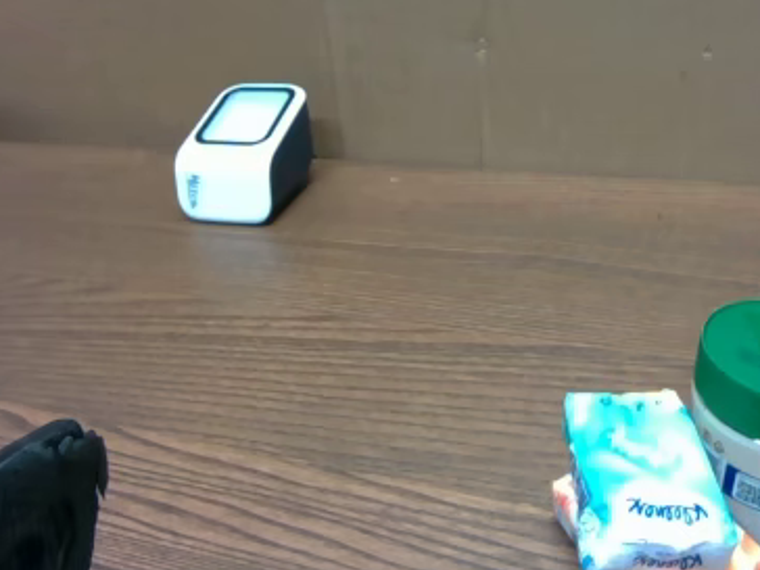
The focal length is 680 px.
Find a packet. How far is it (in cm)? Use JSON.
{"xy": [654, 516], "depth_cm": 23.9}
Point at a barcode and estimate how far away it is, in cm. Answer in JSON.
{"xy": [752, 493], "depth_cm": 26.1}
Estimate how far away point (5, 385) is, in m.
0.41
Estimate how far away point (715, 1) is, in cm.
53.7
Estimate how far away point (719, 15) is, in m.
0.54
